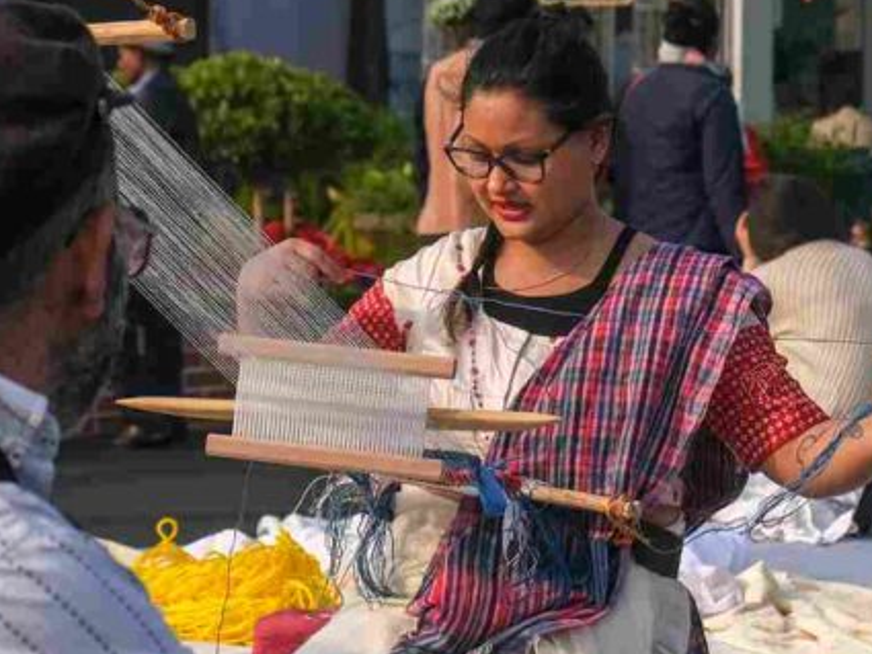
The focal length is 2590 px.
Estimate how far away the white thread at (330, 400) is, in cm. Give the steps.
Opposite edges: (235, 396), (428, 416)
Actual span ≈ 26.7 cm
Span in pixels = √((428 - 235)² + (416 - 396)²) = 194 px
Depth = focal length · actual span / span in pixels = 2590 · 26.7 / 194 = 356.5 cm
